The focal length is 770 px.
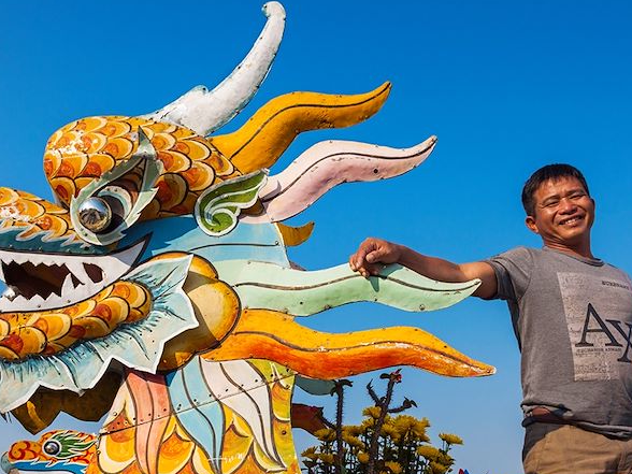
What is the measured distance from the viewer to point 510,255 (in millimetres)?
2828

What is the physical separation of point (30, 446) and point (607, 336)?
2698 mm

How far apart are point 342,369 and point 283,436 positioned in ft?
1.29

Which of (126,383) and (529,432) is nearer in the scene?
(529,432)

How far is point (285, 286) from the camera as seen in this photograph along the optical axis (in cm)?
355

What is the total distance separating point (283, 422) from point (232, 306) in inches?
23.1

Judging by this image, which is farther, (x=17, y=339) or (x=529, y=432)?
(x=17, y=339)

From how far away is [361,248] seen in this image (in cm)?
300

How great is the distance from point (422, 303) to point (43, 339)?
5.53ft

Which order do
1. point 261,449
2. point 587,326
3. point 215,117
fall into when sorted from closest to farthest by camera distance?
point 587,326
point 261,449
point 215,117

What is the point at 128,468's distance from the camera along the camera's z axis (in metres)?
3.36

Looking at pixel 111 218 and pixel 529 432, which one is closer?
pixel 529 432

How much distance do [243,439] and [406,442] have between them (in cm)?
96

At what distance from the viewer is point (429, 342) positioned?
3.22m

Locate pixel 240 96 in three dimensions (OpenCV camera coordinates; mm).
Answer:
(-397, -739, 4036)

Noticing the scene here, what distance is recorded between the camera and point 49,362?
3481 millimetres

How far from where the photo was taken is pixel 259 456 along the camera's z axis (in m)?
3.30

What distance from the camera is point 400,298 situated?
327 cm

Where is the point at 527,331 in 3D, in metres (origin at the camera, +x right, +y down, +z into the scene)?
(0.74, 0.33, 2.67)

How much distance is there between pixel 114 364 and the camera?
3576mm

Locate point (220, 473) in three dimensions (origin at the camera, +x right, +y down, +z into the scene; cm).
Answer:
(-41, 101, 328)

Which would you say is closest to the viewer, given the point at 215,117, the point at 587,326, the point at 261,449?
the point at 587,326

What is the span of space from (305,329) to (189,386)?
1.92ft
